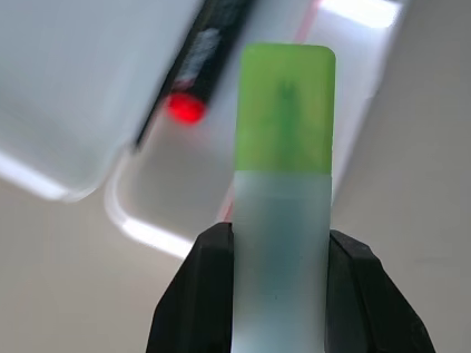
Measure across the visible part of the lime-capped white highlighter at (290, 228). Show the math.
True size ≈ 2.2 cm
Edges: (232, 225), (328, 230)
Apparent size = √((328 − 232)² + (230 − 225)²) = 96 px
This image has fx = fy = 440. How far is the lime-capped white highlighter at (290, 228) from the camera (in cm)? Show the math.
Depth = focal length × true size / apparent size = 440 × 2.2 / 96 = 10.1 cm
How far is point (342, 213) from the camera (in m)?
0.19
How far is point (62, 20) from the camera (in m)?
0.15
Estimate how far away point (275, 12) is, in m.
0.21
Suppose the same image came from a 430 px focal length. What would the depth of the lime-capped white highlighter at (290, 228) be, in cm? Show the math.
Depth = focal length × true size / apparent size = 430 × 2.2 / 96 = 9.9 cm
